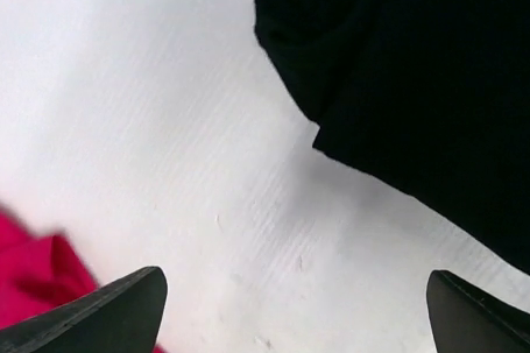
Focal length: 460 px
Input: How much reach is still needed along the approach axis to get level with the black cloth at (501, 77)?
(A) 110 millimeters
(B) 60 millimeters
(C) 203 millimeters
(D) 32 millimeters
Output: A
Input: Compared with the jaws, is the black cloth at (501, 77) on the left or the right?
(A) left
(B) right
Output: B
